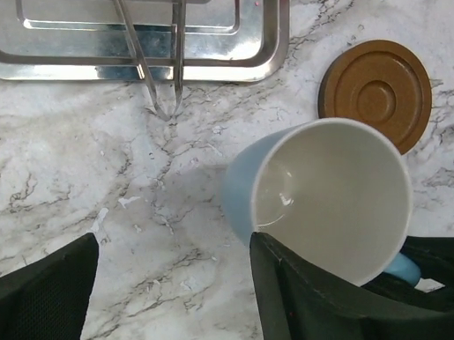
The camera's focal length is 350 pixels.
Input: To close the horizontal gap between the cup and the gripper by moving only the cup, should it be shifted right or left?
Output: Left
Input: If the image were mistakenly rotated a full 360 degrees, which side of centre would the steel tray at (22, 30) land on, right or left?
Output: Left
